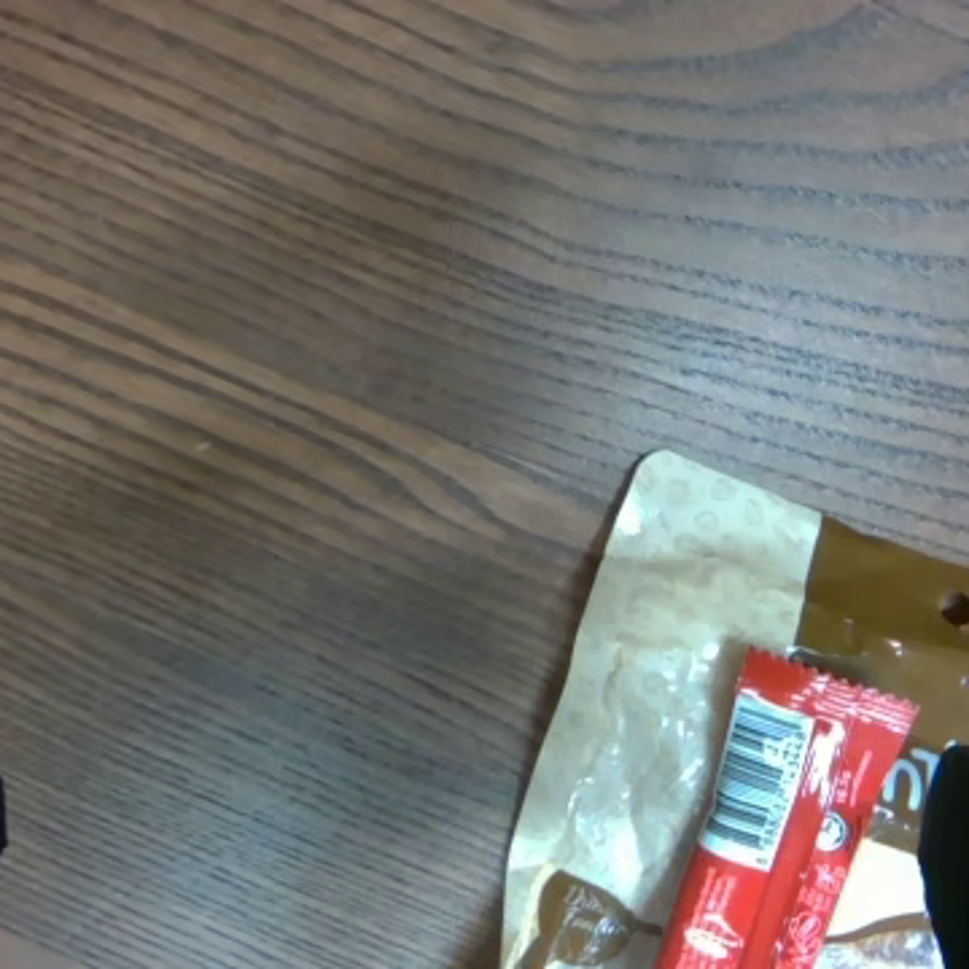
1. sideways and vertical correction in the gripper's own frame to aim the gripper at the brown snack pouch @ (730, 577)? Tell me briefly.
Go 0.062 metres right and 0.031 metres down.
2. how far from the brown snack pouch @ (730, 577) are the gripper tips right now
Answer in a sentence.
The straight-line distance between the gripper tips and the brown snack pouch @ (730, 577) is 0.116 metres.
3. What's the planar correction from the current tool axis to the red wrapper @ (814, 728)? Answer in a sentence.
It's 0.072 metres right and 0.046 metres down in the gripper's frame.
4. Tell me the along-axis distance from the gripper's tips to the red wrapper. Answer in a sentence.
The forward offset of the red wrapper from the gripper's fingertips along the approach axis is 0.063 metres.
